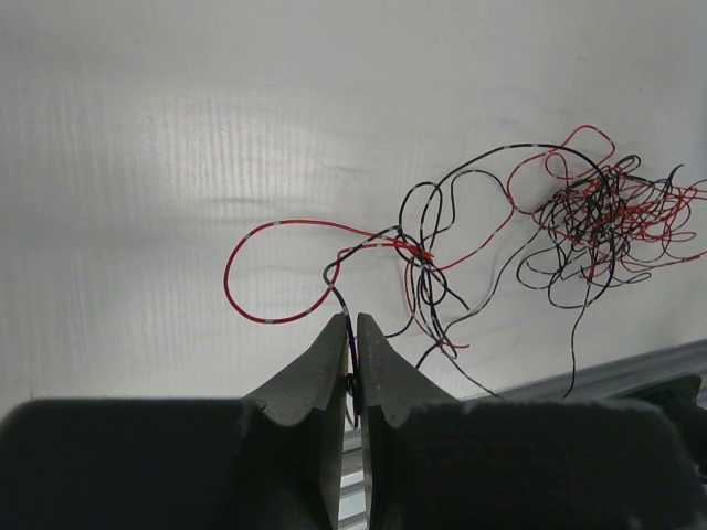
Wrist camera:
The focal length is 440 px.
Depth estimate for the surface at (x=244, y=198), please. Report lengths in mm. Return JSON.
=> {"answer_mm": 228}
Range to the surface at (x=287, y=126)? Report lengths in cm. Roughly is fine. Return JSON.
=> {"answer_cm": 23}
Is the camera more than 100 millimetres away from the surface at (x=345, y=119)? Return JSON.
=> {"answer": true}
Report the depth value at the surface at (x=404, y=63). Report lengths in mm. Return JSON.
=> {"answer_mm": 247}
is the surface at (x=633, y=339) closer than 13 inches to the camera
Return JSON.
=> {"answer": false}
